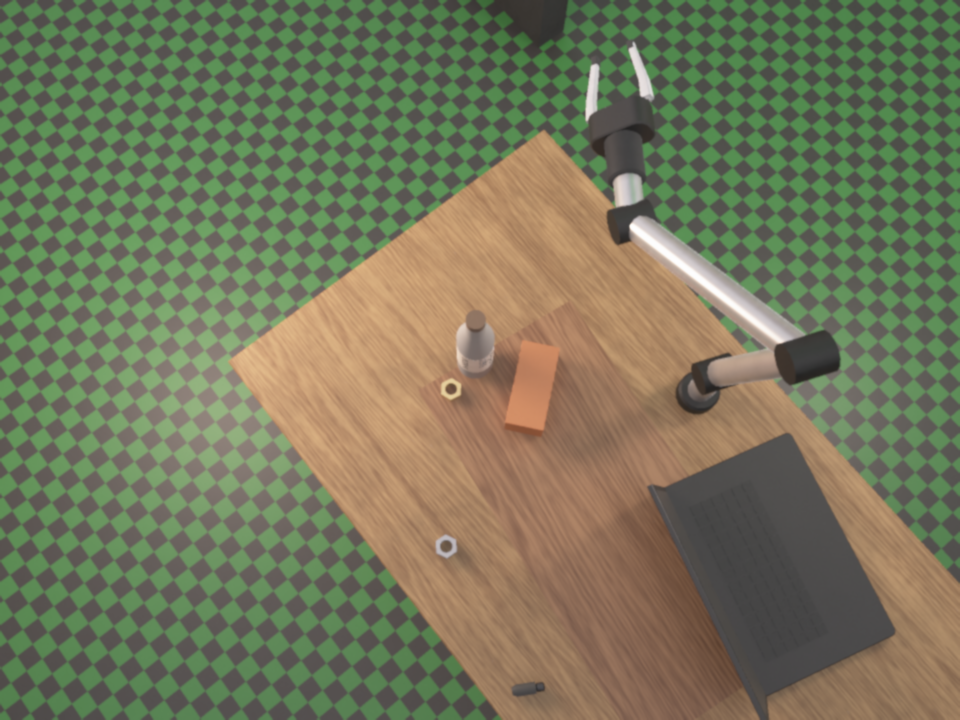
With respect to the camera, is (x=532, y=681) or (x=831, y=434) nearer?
(x=532, y=681)

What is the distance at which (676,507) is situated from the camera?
5.180ft

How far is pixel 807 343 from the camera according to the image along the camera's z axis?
3.749 feet

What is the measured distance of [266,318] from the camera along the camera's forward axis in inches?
94.33

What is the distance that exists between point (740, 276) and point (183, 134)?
1474 mm

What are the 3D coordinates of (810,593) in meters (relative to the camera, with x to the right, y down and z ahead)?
(0.524, 0.370, 1.544)

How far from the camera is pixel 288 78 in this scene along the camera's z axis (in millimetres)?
2577

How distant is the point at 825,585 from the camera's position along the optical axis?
5.077ft

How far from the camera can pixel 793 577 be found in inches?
61.00

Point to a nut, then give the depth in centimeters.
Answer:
(446,385), 162.9 centimeters

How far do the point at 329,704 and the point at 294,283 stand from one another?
0.997 m

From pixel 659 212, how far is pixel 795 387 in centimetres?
55.2

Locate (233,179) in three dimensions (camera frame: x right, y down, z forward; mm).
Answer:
(-632, -463, 2496)

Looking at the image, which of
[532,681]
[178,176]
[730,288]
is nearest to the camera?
[730,288]

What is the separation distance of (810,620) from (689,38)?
1.676 metres

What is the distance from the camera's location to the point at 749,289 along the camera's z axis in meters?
2.428

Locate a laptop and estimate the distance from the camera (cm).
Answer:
(772, 567), 155.3 cm

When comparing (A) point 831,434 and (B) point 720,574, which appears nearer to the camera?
(B) point 720,574

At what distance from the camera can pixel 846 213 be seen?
2486mm
